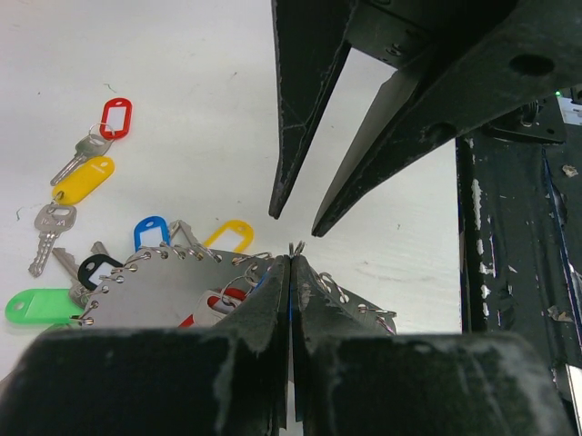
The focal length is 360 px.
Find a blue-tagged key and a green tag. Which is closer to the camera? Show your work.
Blue-tagged key: at (150, 232), depth ≈ 23.7 cm
Green tag: at (33, 306), depth ≈ 20.5 cm
Depths: 20.5 < 23.7
Closer: green tag
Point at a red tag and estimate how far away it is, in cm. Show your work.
Location: (115, 118)
Opposite edges: (102, 117), (130, 121)
Span in pixels = √((130 - 102)² + (121 - 117)²) = 28 px
Physical span ≈ 2.4 cm
Depth = focal length · physical span / span in pixels = 360 · 2.4 / 28 = 30.9 cm
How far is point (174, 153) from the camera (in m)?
0.278
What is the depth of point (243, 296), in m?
0.171
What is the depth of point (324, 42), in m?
0.085
